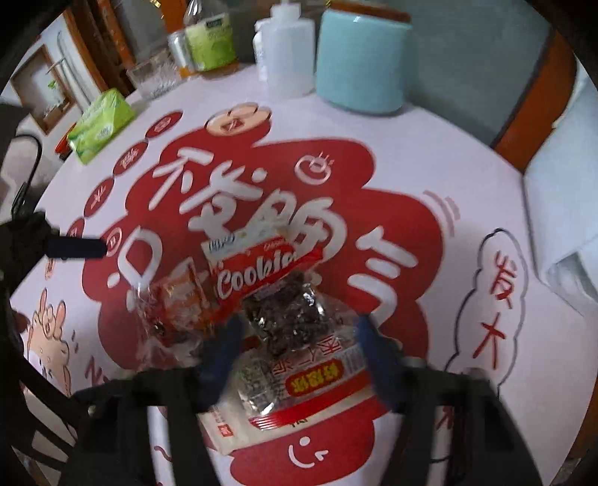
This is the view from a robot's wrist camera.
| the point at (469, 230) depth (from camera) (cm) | 17 |
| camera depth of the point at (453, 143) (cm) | 21 |
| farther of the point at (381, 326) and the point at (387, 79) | point at (387, 79) |
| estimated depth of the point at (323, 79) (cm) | 21 |
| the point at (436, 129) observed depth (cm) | 22 |
